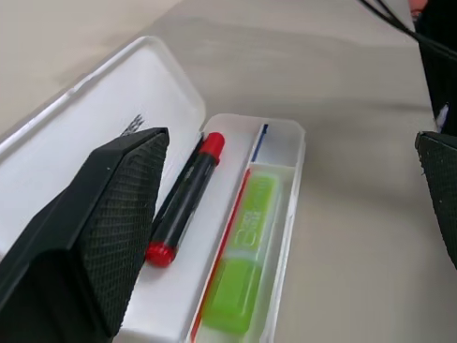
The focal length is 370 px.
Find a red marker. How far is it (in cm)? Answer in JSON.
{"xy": [166, 240], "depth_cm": 21.8}
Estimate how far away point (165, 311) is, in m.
0.20
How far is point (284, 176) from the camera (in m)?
0.28
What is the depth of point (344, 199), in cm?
27.1
